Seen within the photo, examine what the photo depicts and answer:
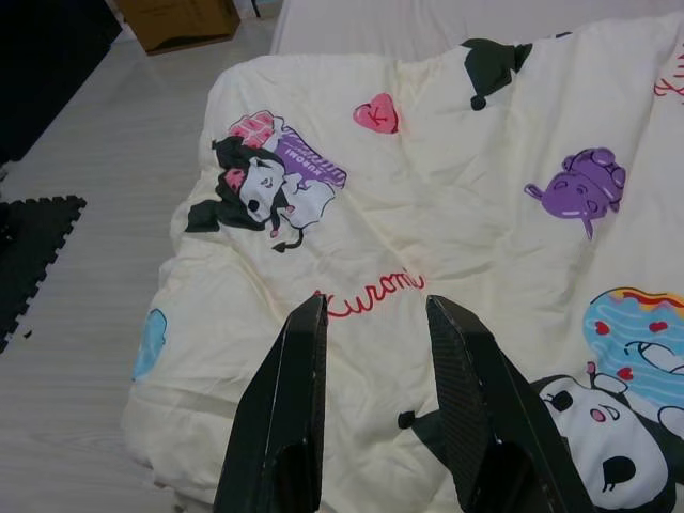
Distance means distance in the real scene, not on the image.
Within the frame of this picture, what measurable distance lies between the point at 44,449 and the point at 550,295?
1.029 metres

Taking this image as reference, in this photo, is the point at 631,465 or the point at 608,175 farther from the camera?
the point at 608,175

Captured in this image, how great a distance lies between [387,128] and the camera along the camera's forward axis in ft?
1.950

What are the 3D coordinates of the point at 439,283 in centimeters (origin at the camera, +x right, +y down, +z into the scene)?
(10.0, 2.9, 45.7)

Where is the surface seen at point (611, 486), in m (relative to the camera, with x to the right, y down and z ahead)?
(0.191, 0.164, 0.315)

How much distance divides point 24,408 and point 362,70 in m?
1.018

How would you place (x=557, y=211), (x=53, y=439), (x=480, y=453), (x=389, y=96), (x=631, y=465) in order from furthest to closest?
(x=53, y=439) > (x=389, y=96) > (x=557, y=211) > (x=631, y=465) > (x=480, y=453)

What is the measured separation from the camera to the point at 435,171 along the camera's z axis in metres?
0.544

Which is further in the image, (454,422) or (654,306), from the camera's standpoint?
(654,306)

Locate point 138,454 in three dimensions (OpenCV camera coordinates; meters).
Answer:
(-0.202, 0.196, 0.433)

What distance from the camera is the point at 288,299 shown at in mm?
466

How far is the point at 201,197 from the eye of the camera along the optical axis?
625 mm

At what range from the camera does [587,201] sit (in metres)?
0.470

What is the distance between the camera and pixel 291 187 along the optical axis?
0.549 metres

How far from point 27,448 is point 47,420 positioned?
0.058m

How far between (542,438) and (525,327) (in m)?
0.367

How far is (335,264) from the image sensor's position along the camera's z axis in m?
0.479

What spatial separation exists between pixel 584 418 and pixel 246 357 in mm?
298

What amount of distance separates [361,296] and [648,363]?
0.253 meters

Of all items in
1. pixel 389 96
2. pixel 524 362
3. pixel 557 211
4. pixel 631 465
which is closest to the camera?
pixel 631 465

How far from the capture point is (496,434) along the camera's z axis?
0.228 ft

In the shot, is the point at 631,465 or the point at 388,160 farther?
the point at 388,160

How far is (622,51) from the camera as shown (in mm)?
574
